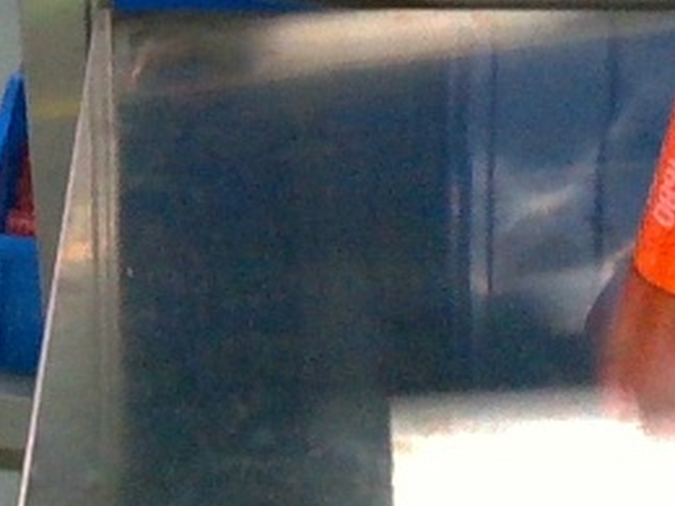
Question: Tell me the distance between pixel 325,343 and pixel 536,478. [millimeters] Return JSON.
Answer: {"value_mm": 98}

Question: farther from camera: pixel 325,343 than pixel 665,22? Return JSON.
Answer: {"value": false}

Question: Would pixel 190,380 be farther from the viewpoint than pixel 105,68? Return JSON.
Answer: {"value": false}

